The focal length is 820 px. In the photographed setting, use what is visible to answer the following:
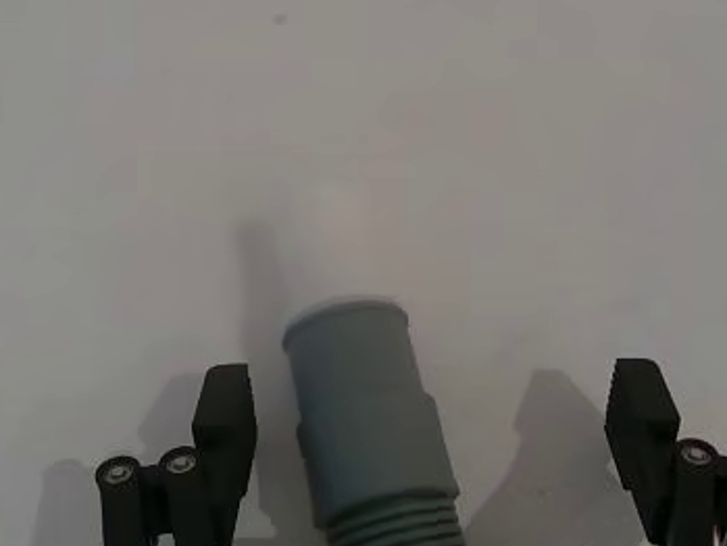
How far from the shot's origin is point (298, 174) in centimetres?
20.8

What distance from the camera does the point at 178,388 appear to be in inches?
7.27

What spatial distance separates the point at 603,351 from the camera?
0.640 ft

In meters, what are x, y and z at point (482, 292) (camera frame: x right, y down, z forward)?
(0.029, 0.005, 0.199)

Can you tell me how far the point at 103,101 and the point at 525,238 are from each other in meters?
0.112

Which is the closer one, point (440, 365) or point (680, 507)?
point (680, 507)

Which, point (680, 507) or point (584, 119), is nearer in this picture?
point (680, 507)

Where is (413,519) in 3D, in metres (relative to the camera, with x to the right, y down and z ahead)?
(0.009, 0.044, 0.145)

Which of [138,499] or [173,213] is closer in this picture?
[138,499]

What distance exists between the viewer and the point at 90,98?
0.211 metres

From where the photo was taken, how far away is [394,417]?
0.152 metres

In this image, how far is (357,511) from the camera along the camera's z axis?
14.6 centimetres

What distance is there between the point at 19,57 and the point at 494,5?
129 mm

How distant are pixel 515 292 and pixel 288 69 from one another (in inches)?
3.33

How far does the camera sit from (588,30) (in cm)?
23.7

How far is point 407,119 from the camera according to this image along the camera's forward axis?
218 millimetres

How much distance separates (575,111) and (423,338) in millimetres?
81

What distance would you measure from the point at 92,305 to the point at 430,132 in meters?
0.095

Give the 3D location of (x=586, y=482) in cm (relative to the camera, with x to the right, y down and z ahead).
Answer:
(5.0, 4.7, 18.0)

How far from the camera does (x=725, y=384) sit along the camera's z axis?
0.635 ft
